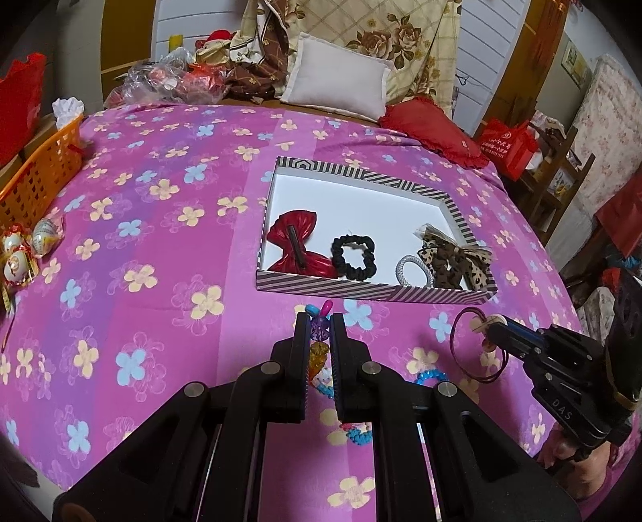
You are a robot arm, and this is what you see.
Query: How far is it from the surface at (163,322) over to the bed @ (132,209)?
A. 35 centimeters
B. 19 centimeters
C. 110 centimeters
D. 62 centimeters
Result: B.
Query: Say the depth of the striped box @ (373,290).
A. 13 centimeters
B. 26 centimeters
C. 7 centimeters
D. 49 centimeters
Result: B.
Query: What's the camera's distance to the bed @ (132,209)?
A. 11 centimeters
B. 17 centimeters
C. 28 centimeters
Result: C.
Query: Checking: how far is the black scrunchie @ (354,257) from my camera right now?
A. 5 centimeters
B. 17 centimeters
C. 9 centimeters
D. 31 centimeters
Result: D.
